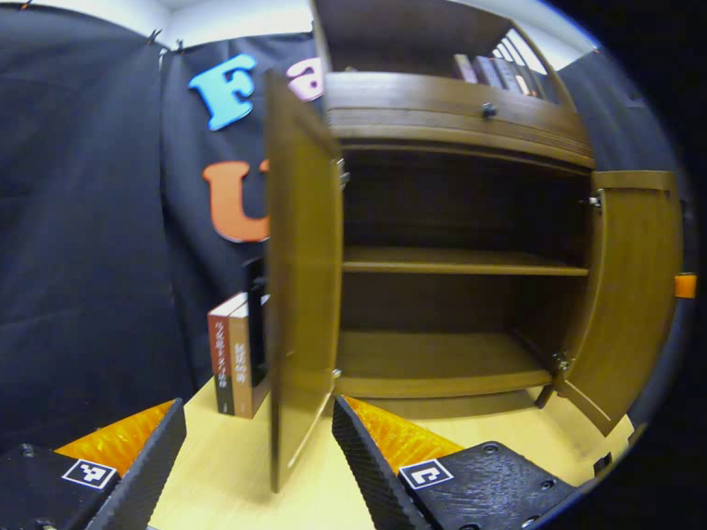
Input: please estimate depth for point column 361, row 298
Roughly is fine.
Output: 32in
Input: Next: point column 125, row 435 or point column 173, row 86, which is closer to the camera?
Output: point column 125, row 435
Input: Which would the camera see as farther away: point column 366, row 309 or point column 430, row 473?
Output: point column 366, row 309
Input: Tell me if point column 183, row 337 is beyond 50in from the camera. Write 1 for yes and 0 for no.
Output: 0
Input: the depth at point column 423, row 189? Roughly is fine.
Output: 30in
